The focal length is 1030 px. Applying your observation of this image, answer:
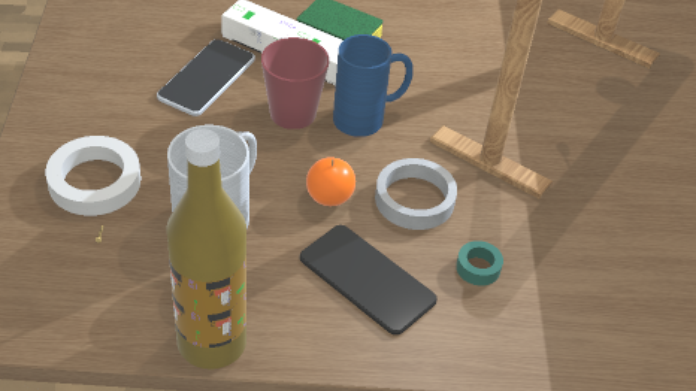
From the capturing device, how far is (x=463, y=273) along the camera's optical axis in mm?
1193

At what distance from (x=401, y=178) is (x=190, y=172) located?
0.440 m

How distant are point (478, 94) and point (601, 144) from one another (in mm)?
174

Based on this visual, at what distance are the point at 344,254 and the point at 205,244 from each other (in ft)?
0.930

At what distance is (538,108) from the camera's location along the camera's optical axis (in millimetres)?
1409

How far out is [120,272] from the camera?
116.9cm

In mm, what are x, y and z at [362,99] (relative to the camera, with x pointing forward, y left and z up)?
(1301, -17, 120)

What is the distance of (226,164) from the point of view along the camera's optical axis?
1.223 metres

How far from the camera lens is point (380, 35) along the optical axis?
147.2 cm

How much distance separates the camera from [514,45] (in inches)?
46.26

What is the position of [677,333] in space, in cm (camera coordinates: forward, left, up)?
(116.9, -36.3, -15.3)

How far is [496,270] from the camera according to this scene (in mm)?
1186

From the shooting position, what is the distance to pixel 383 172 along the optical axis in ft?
4.178

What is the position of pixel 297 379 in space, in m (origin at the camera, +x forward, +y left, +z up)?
(1.089, 0.053, -0.195)

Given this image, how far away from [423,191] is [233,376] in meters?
0.354

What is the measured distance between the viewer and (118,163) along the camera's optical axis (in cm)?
127.8
